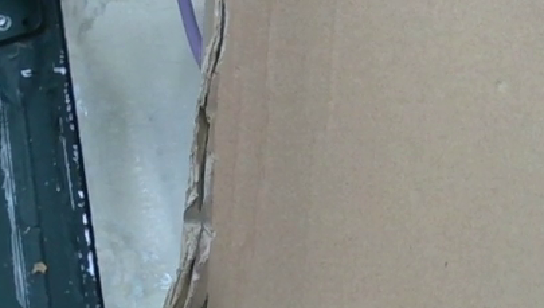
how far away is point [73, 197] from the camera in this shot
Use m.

0.458 metres.

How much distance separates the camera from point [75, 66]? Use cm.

49.1 centimetres.

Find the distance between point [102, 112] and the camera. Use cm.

47.6 centimetres.

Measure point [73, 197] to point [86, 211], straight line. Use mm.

17 millimetres.

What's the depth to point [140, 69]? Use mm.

480 millimetres.

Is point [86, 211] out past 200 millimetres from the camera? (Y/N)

Y.

